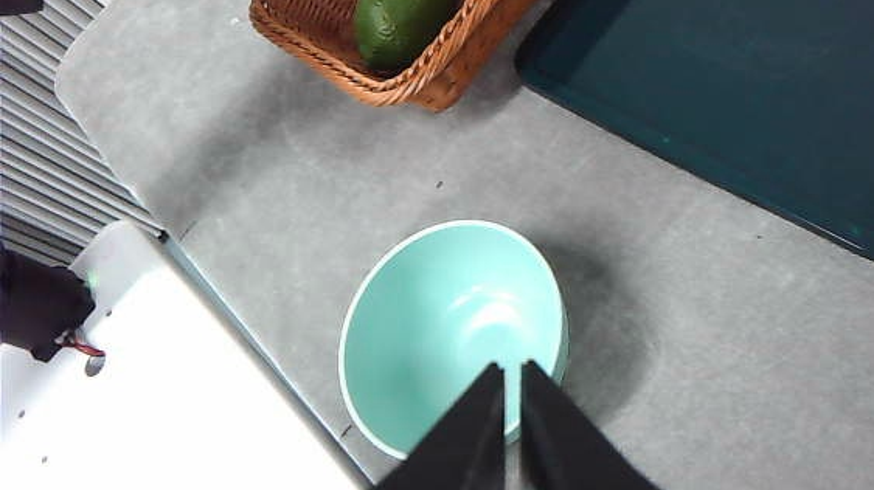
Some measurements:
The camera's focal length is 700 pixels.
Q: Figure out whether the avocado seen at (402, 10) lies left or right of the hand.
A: Left for the avocado seen at (402, 10).
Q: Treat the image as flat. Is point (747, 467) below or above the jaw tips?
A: In the image, point (747, 467) is below the jaw tips.
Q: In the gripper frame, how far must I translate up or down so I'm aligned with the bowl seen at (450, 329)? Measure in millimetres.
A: Move 130 millimetres down.
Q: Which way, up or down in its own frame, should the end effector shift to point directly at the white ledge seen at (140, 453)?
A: It's down.
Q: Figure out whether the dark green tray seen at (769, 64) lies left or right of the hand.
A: Right for the dark green tray seen at (769, 64).
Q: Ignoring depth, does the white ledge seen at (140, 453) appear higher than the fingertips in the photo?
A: No.
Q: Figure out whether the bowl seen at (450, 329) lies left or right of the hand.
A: Left for the bowl seen at (450, 329).
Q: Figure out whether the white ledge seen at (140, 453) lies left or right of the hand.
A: Left for the white ledge seen at (140, 453).
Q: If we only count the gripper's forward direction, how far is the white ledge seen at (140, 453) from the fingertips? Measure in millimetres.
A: It's 263 millimetres.
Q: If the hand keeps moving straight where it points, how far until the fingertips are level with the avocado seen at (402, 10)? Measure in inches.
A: About 14.9 inches, forward only.
